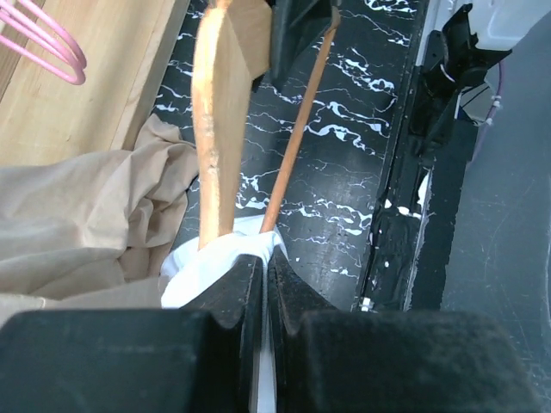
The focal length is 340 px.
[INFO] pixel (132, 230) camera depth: 42 centimeters
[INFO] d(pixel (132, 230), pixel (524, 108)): 67 centimeters
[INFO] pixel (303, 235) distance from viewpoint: 52 centimeters
